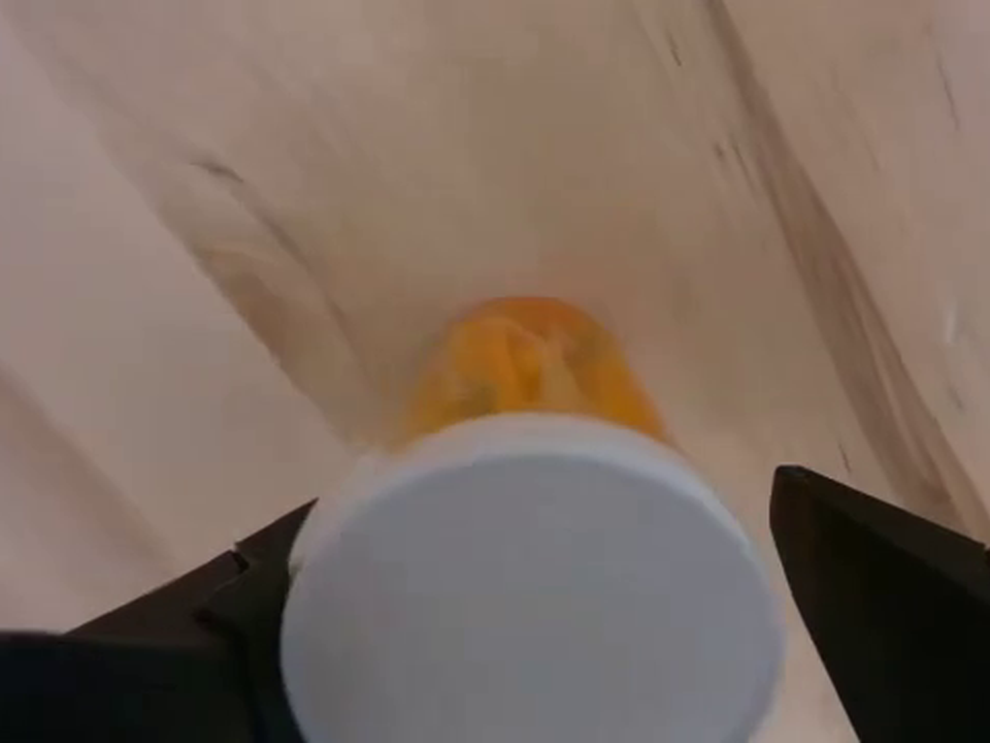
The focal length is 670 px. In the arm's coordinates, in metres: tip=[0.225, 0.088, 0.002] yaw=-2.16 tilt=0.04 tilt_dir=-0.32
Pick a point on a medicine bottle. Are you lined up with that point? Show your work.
Medicine bottle: pixel (529, 547)
Where the gripper would land: (597, 491)
Offset right in the picture ≈ -0.011 m
Offset up in the picture ≈ 0.017 m, after correcting for the viewing angle (in raw pixels, the point is below the landing spot)
Picture right, in the arm's axes = (cos(yaw), sin(yaw)) = (cos(-2.16), sin(-2.16)) = (-0.556, -0.831)
Picture up, in the arm's axes = (-sin(yaw), cos(yaw)) = (0.831, -0.556)
Move = offset right × picture right + offset up × picture up = -0.011 × (-0.556, -0.831) + 0.017 × (0.831, -0.556) = (0.020, 0.000) m
Goal = tip + move = (0.225, 0.088) + (0.020, 0.000) = (0.245, 0.088) m
Length of the move = √(0.020² + 0.000²) = 0.02000 m
Lined up (within 0.02 m)? 0.02000 ≥ 0.02, so no
